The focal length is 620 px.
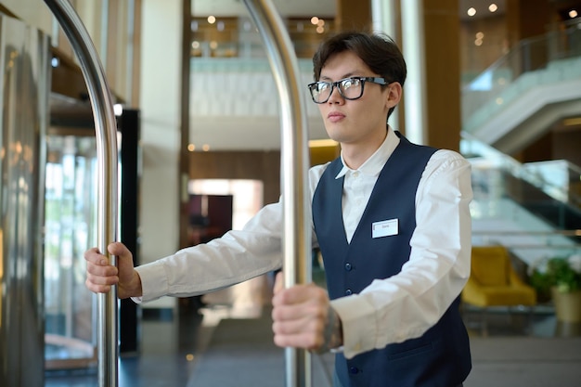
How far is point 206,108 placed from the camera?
48.2 ft

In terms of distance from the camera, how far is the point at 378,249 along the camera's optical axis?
1.43 m

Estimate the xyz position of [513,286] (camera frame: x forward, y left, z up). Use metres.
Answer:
(7.66, -2.75, -1.14)

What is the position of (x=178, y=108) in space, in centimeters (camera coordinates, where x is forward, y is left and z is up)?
(853, 154, 117)

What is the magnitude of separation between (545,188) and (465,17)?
712cm

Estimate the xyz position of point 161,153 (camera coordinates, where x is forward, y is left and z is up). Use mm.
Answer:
(8422, 1754, 541)

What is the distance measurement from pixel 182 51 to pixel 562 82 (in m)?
7.63

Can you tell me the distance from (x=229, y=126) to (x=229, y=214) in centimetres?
217

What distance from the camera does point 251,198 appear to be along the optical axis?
1861cm

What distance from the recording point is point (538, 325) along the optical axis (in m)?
7.28

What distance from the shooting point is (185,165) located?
8.83 metres

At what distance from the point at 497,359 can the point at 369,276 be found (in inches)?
174

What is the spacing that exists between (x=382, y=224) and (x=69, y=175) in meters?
5.27

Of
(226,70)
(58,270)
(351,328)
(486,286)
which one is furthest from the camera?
(226,70)

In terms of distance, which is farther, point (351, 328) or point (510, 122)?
point (510, 122)

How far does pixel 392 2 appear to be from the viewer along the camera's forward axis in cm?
671

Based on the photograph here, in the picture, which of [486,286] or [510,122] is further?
[510,122]

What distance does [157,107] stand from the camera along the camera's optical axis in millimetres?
8523

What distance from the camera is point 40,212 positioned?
375cm

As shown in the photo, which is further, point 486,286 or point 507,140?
point 507,140

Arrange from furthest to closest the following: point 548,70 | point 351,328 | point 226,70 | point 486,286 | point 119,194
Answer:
point 226,70 > point 548,70 > point 486,286 > point 119,194 > point 351,328

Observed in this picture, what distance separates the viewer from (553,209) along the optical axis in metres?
9.68

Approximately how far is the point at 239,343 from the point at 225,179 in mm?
12296
